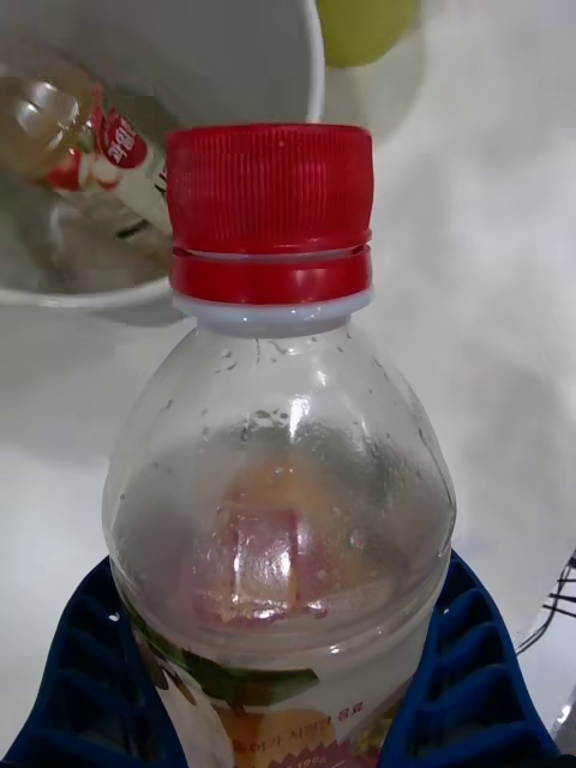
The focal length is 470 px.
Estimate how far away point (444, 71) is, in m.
0.45
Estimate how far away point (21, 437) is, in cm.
38.5
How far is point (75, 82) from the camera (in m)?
0.25
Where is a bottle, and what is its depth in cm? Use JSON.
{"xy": [53, 121], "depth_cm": 24.9}
